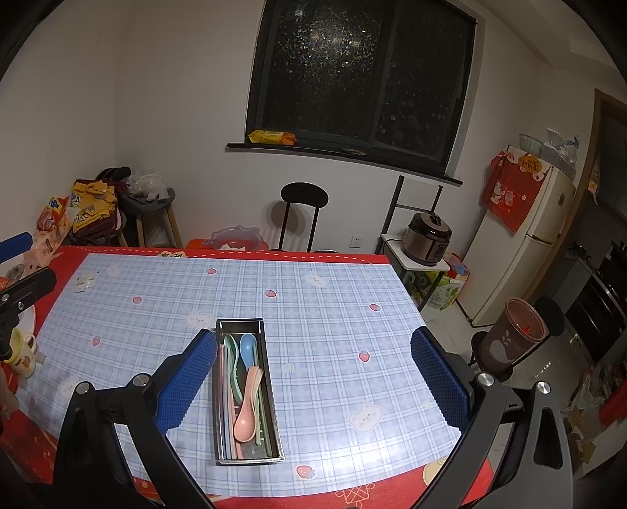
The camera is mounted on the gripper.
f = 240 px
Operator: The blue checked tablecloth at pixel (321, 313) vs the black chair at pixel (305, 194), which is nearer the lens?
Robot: The blue checked tablecloth is nearer the lens.
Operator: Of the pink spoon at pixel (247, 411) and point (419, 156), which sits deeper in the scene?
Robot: Point (419, 156) is more distant.
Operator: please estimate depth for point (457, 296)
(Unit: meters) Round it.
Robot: Close to 1.79 m.
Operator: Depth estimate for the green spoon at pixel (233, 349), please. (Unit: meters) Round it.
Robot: Depth: 0.43 m.
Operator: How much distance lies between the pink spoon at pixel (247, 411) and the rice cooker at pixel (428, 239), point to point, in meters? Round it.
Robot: approx 1.27 m
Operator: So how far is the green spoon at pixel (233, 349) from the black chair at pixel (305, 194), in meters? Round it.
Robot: Around 0.93 m, point to point.
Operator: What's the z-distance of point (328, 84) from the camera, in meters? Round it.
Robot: I'd say 1.11 m.
